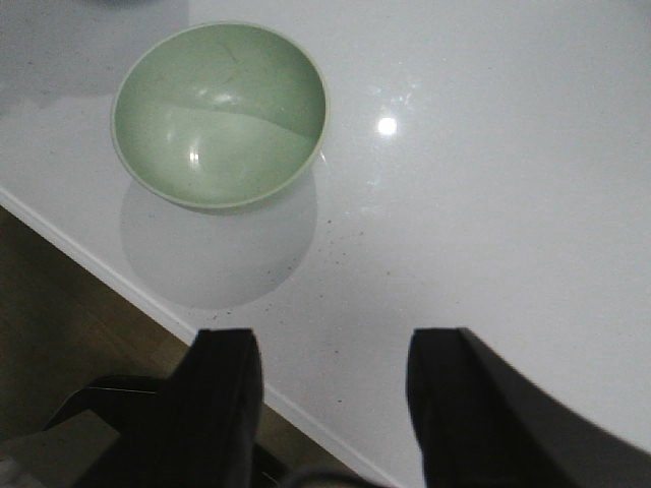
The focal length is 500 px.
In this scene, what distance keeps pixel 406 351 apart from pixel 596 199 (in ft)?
0.573

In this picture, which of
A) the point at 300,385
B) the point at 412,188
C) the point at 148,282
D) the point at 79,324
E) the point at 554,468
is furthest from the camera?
the point at 79,324

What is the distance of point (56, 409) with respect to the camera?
3.362 ft

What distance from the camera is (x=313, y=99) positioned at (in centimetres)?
32.5

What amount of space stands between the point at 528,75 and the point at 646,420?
0.834 ft

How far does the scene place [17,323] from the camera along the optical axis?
1.094 meters

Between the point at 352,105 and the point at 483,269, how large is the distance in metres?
0.156

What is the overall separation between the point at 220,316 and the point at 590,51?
0.351 meters

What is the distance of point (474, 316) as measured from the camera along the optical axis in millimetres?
328

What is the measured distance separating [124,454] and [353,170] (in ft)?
0.997

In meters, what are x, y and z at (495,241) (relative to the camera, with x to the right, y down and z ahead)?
(0.119, 0.006, 0.346)

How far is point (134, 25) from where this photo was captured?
40.9cm

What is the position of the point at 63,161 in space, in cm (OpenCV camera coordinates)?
(-18.8, -5.2, 36.7)

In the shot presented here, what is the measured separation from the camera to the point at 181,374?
9.3 centimetres

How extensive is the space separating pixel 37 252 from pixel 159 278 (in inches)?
38.36

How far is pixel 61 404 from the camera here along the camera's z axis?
40.74 inches

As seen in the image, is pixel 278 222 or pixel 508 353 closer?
pixel 508 353

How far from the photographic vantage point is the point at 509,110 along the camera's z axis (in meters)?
0.382

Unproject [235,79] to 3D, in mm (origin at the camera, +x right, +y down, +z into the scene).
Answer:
(-62, -109, 358)

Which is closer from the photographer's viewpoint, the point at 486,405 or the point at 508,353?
the point at 486,405

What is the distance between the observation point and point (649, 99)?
1.264 ft

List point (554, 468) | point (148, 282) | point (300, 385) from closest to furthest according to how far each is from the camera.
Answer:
point (554, 468) → point (300, 385) → point (148, 282)
